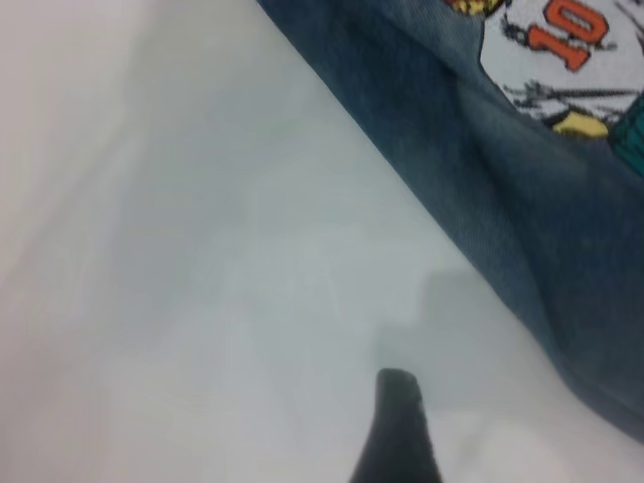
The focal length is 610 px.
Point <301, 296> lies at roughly 263 mm from the camera.
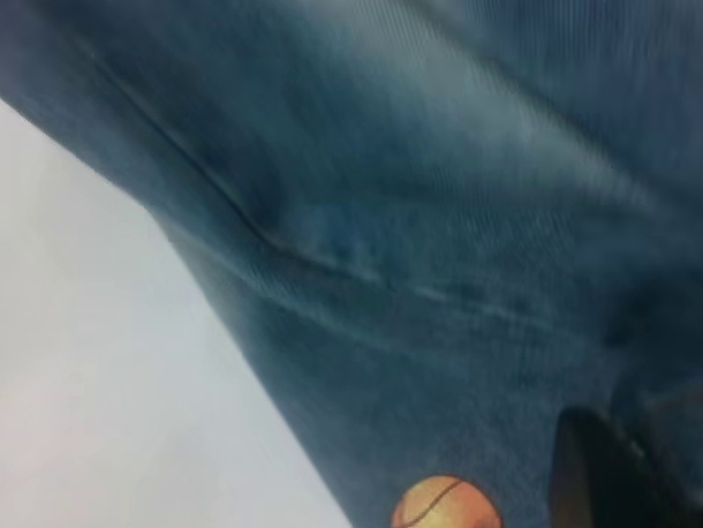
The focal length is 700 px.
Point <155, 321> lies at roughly 227 mm from the camera.
